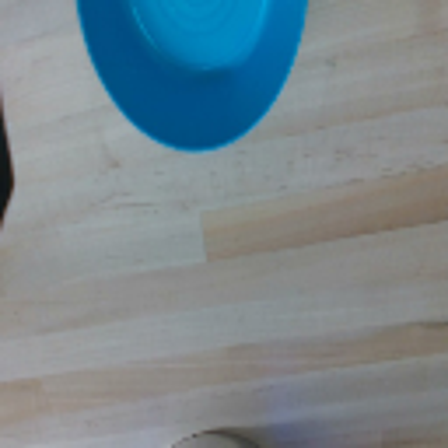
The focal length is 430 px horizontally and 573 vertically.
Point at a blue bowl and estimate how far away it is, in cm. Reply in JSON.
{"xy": [194, 75], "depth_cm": 27.3}
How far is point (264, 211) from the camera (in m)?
0.320
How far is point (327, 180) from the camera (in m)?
0.308
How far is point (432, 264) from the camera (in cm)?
34.0
